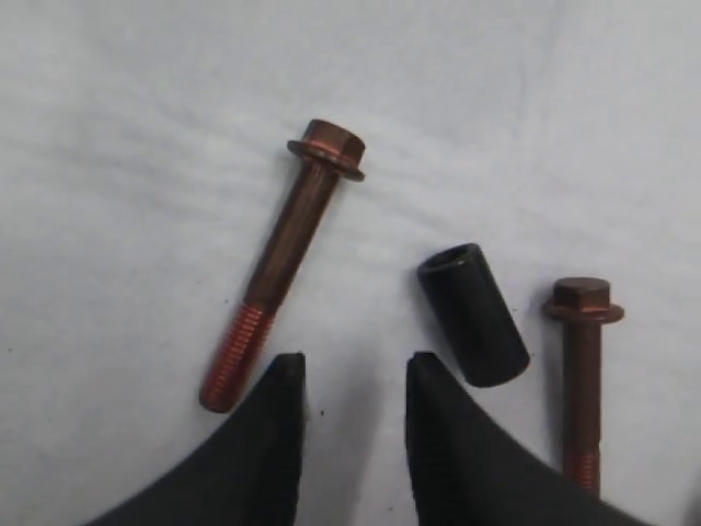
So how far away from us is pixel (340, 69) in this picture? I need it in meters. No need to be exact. 0.14 m
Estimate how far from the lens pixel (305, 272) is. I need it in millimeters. 137 mm
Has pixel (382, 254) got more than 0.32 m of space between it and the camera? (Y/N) N
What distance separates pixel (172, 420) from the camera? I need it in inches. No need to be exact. 5 in
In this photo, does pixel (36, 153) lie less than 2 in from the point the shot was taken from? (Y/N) N
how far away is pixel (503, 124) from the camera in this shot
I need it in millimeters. 145 mm
